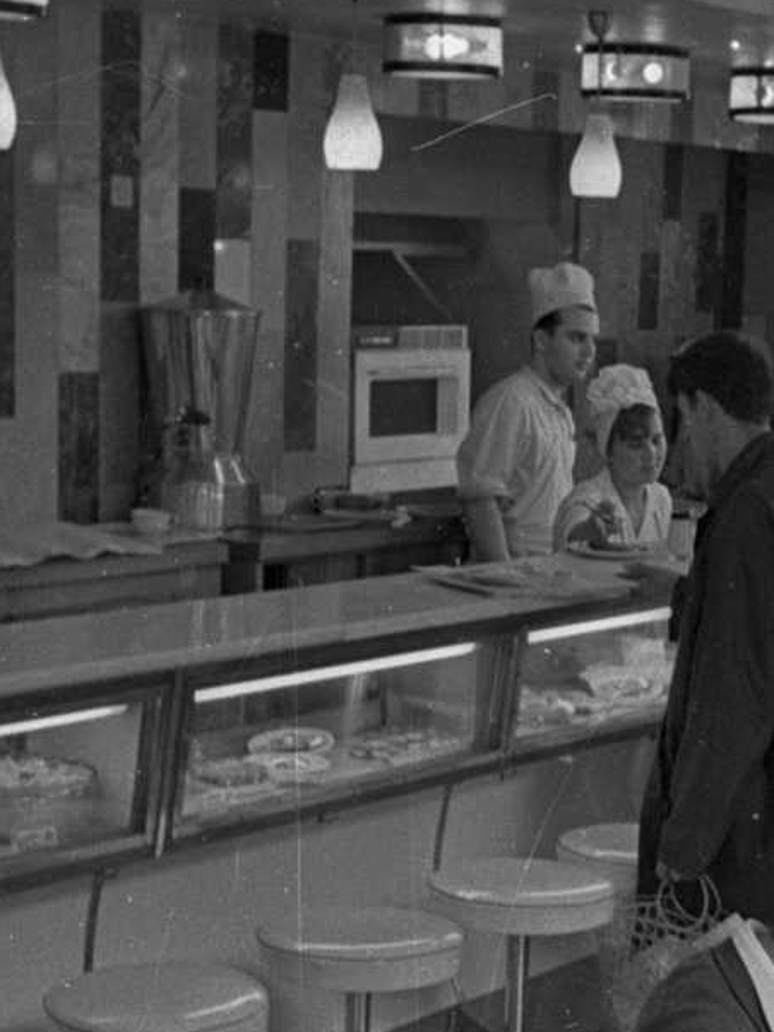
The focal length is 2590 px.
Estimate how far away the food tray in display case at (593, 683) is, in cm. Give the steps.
Edge pixels: (518, 692), (673, 660)
Physical size ≈ 28.1 cm
Apparent size = √((673 − 518)² + (692 − 660)²) = 158 px
Depth = focal length × physical size ÷ apparent size = 2590 × 28.1 ÷ 158 = 460.6 cm
